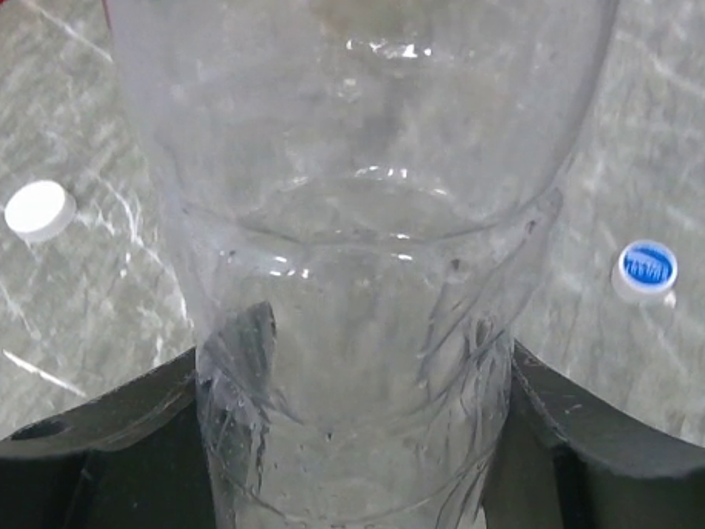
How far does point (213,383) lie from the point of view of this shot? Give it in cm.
10.5 cm or so.

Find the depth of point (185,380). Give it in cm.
The depth is 10.6 cm.

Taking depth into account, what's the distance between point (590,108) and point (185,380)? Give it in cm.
approx 34.0 cm

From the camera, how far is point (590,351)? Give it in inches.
11.6 in or so.

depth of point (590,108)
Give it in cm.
Point (590,108) sits about 36.9 cm away.

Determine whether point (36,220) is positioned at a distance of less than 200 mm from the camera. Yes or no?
No.

